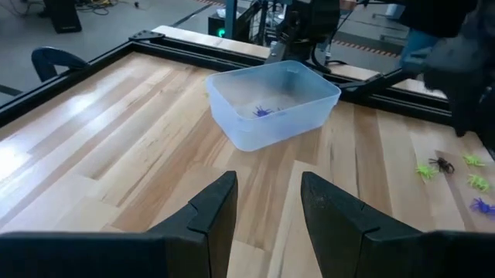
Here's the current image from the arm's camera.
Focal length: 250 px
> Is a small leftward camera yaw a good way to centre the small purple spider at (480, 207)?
No
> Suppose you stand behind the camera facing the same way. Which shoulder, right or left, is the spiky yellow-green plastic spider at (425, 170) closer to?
Right
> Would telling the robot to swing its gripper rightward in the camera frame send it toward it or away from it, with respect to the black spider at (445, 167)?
Toward it
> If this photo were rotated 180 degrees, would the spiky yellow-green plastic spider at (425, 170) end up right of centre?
No
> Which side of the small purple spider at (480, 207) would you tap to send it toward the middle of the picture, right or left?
Right
